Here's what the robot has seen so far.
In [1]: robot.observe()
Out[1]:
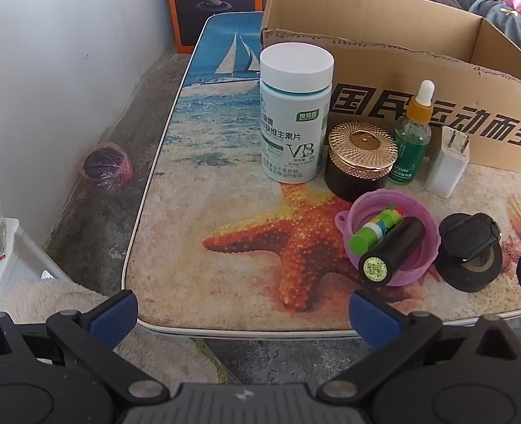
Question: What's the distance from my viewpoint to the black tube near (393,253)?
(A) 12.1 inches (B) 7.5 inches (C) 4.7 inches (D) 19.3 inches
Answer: (B) 7.5 inches

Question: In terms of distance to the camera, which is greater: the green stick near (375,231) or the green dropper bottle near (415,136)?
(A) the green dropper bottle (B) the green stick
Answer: (A) the green dropper bottle

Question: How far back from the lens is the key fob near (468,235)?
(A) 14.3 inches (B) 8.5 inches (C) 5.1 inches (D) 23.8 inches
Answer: (B) 8.5 inches

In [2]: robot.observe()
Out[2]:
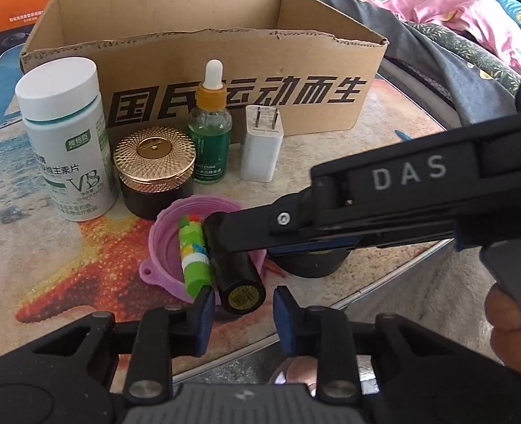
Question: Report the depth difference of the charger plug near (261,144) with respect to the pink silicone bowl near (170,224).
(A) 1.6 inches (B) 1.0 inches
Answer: (A) 1.6 inches

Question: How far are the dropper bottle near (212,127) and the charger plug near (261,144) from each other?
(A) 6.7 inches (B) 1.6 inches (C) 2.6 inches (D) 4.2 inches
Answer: (B) 1.6 inches

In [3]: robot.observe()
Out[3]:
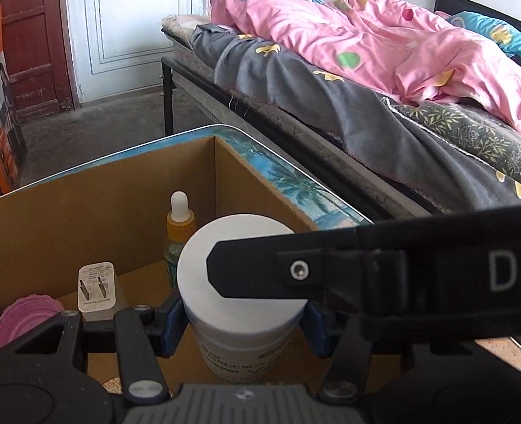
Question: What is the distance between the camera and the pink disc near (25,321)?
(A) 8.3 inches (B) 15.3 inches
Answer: (A) 8.3 inches

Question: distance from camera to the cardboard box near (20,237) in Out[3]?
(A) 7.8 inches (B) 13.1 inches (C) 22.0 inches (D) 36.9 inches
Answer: (A) 7.8 inches

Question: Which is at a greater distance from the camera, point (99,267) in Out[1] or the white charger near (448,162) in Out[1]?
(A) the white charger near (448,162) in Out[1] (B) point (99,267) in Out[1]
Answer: (B) point (99,267) in Out[1]

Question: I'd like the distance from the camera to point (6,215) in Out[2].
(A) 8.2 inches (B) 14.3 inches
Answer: (A) 8.2 inches

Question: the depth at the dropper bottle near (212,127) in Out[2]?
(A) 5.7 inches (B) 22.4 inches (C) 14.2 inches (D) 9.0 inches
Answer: (D) 9.0 inches

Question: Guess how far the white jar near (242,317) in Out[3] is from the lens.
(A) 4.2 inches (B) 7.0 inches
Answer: (A) 4.2 inches

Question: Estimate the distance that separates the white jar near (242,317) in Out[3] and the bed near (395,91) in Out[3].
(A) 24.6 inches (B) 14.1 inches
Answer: (A) 24.6 inches

